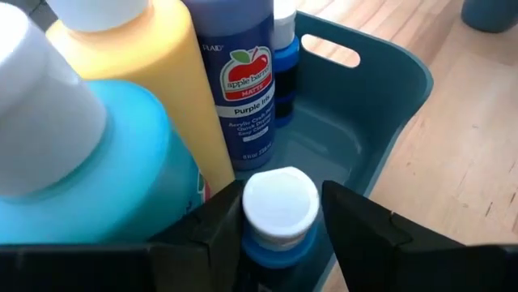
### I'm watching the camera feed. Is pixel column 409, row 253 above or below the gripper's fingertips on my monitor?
Below.

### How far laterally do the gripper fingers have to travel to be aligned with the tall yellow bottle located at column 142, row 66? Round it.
4 cm left.

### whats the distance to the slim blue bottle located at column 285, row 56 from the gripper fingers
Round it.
10 cm.

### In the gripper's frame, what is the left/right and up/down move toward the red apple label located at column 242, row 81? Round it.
2 cm left / 4 cm up.

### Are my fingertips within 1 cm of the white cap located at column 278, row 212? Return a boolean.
False

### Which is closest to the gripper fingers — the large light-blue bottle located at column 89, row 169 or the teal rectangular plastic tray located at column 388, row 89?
The large light-blue bottle.

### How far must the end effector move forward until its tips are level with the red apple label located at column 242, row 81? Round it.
4 cm.

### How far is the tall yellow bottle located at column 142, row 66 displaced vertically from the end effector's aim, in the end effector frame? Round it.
5 cm up.

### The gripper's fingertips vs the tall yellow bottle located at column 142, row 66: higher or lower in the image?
Lower.

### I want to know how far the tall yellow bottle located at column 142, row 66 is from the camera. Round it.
8 cm.

